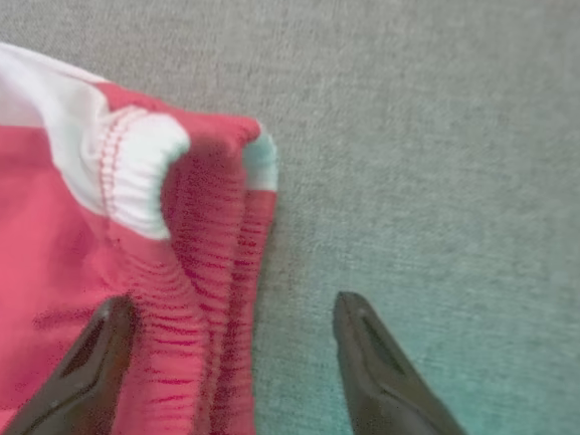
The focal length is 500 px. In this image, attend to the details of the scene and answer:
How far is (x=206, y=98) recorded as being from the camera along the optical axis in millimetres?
149

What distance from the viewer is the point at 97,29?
0.533 feet

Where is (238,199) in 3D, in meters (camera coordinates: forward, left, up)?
(0.112, 0.012, 0.004)

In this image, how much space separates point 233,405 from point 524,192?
0.09 meters

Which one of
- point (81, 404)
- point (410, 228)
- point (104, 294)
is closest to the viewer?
point (81, 404)

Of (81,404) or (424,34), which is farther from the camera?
(424,34)

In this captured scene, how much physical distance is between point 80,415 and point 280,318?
0.198 ft

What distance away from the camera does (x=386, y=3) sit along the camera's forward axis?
0.16m

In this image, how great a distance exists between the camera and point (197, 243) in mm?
110

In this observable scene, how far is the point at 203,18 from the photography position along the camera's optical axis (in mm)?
162

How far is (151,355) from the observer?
10.4cm

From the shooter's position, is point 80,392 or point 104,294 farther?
point 104,294

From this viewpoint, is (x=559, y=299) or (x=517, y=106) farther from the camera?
(x=517, y=106)

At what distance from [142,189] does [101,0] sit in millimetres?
112

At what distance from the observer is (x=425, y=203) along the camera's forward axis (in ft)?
0.44

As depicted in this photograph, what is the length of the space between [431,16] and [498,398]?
110 millimetres

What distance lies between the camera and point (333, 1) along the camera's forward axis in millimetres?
163

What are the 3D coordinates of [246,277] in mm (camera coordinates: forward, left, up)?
(122, 11, -15)

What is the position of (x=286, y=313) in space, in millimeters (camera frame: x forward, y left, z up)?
(124, 1, -24)

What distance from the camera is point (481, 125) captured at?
144 millimetres

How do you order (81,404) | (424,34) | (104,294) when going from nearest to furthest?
(81,404) → (104,294) → (424,34)

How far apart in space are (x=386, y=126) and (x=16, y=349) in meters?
0.11

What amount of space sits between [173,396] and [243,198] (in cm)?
5.1
